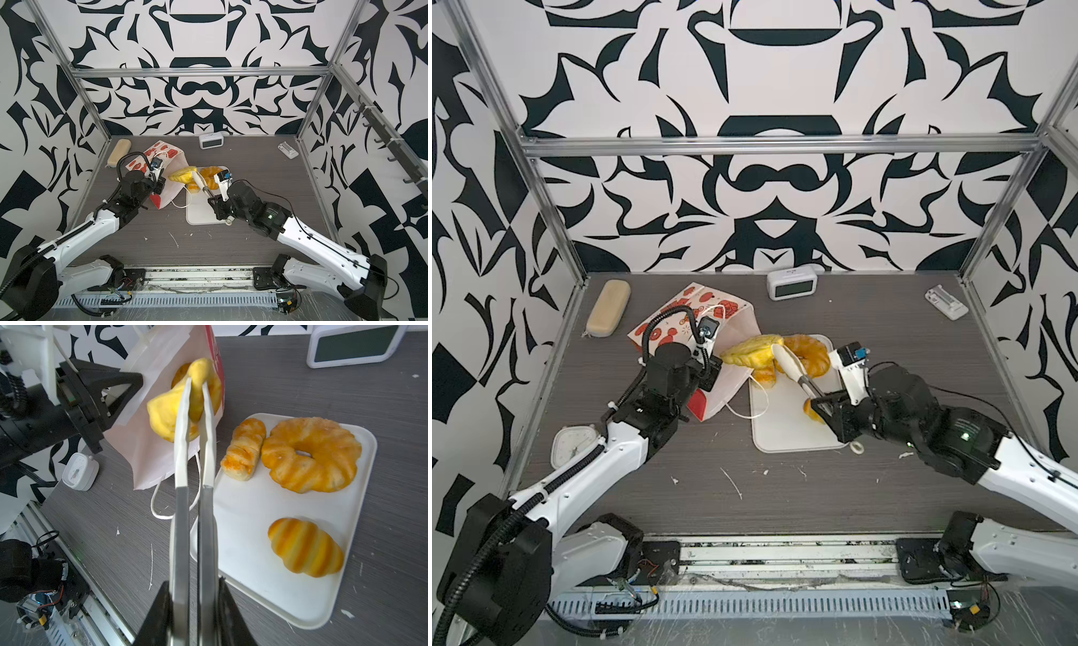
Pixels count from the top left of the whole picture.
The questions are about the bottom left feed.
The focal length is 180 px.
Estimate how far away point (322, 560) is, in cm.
22.3
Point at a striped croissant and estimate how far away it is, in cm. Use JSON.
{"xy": [305, 547], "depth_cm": 22.7}
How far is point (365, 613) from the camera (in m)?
0.223
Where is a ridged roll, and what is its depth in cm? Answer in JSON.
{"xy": [244, 449], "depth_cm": 32.1}
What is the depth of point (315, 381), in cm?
37.5
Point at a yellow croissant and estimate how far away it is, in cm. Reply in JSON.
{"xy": [168, 411], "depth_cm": 13.4}
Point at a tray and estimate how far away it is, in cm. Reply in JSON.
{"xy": [254, 505], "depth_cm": 31.9}
